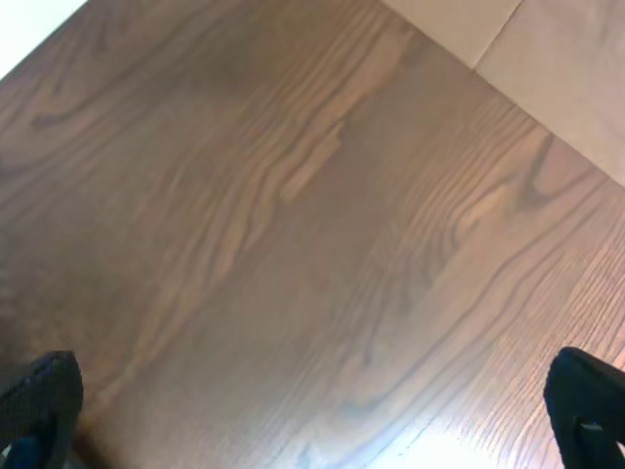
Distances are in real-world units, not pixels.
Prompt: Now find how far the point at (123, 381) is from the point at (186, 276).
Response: The point at (123, 381) lies at a distance from the point at (186, 276) of about 4.9 in.

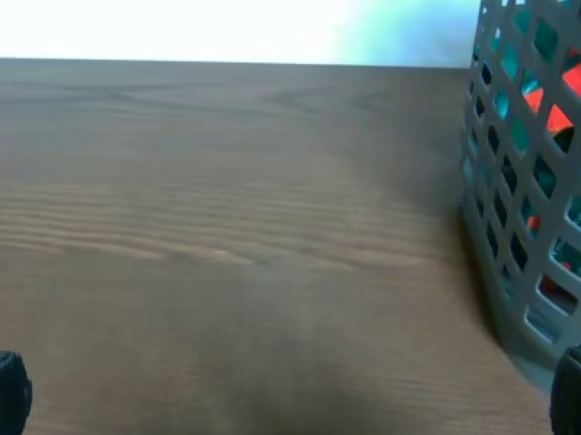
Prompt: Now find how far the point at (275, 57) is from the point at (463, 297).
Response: The point at (275, 57) lies at a distance from the point at (463, 297) of about 15.9 in.

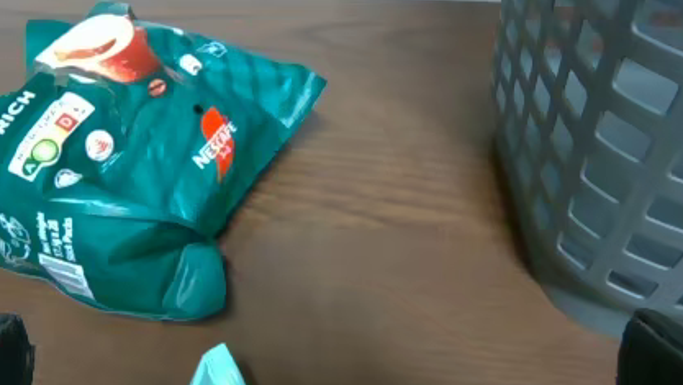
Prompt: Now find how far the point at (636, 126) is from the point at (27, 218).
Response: The point at (636, 126) lies at a distance from the point at (27, 218) of about 9.7 in.

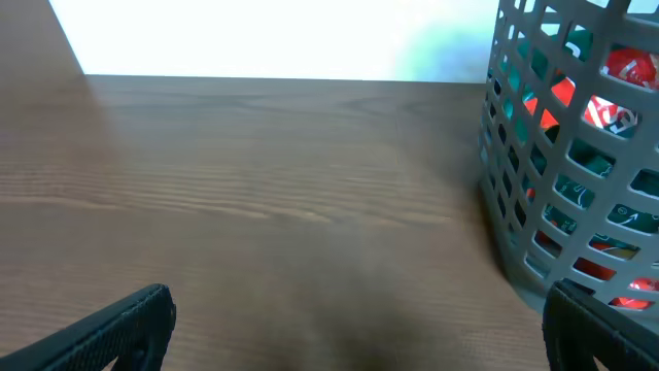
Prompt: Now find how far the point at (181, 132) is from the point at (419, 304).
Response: The point at (181, 132) lies at a distance from the point at (419, 304) of about 15.2 in.

